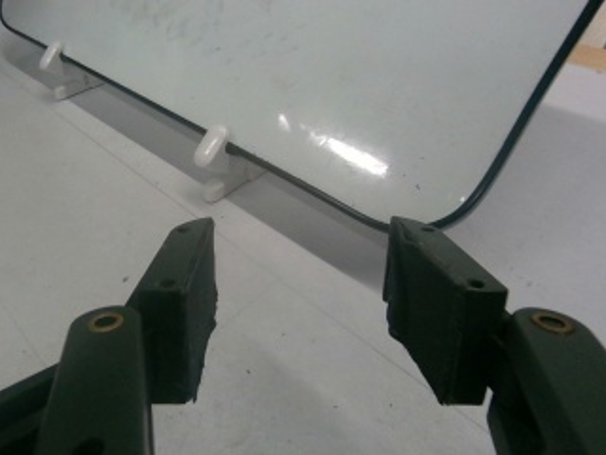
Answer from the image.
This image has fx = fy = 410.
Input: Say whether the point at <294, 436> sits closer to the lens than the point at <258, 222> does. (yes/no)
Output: yes
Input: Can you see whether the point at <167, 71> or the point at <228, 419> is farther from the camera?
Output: the point at <167, 71>
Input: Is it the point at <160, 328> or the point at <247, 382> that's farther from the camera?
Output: the point at <247, 382>
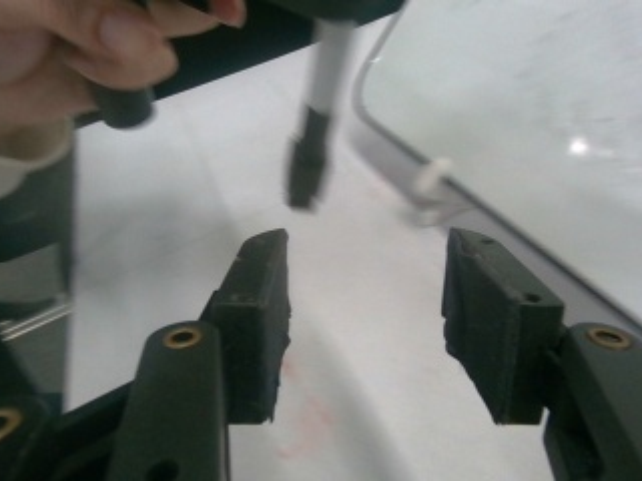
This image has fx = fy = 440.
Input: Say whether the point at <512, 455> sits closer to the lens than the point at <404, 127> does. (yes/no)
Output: yes
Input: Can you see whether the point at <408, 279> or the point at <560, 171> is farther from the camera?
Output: the point at <408, 279>
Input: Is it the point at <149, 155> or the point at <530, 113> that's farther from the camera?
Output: the point at <149, 155>
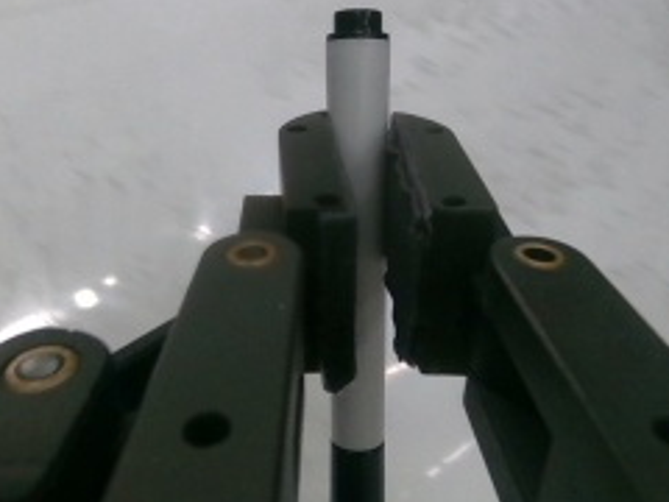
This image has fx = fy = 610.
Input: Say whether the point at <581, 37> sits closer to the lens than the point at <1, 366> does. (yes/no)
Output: no
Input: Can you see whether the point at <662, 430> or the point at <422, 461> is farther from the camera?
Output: the point at <422, 461>
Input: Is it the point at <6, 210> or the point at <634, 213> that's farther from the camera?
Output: the point at <634, 213>
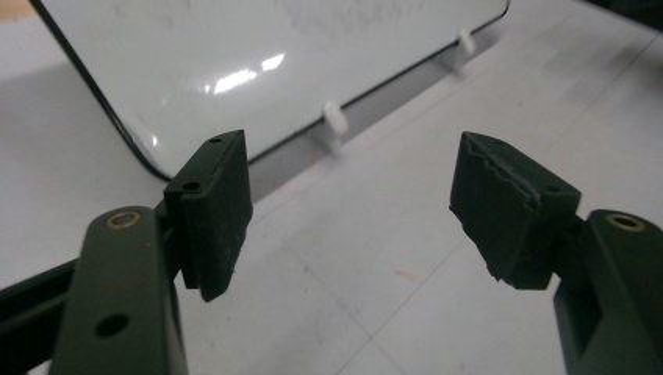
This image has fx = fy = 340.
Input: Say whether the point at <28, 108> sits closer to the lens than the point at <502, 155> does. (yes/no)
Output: no
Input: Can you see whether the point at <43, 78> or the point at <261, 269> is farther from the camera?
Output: the point at <43, 78>
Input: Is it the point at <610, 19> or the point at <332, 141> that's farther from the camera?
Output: the point at <610, 19>
